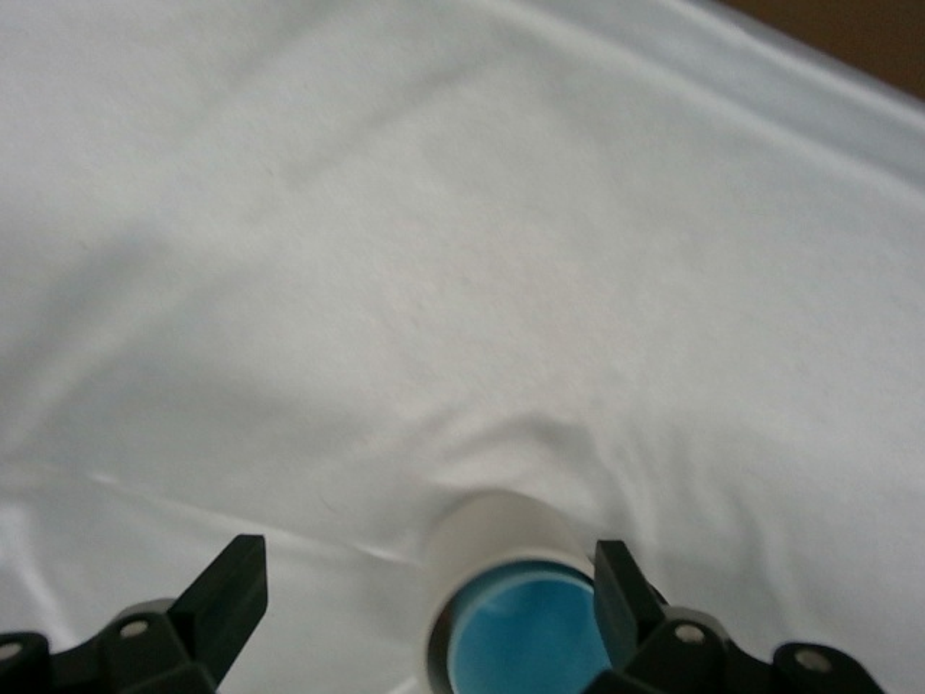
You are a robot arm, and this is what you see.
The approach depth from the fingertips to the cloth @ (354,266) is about 15 cm.
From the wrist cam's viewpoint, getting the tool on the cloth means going up.
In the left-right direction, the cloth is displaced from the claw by 5 cm left.
